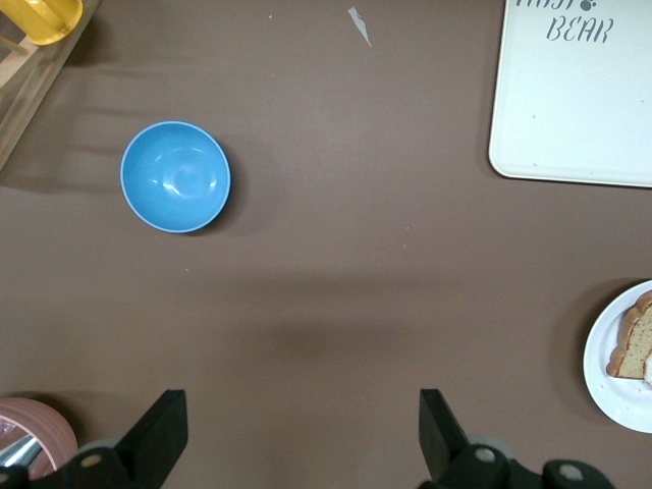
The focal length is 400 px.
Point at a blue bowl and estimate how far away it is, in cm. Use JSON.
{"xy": [175, 175], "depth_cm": 52.6}
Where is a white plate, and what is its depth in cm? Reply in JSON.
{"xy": [623, 399], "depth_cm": 54.9}
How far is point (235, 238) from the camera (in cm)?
54.5
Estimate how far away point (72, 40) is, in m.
0.50
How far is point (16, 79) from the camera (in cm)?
47.9
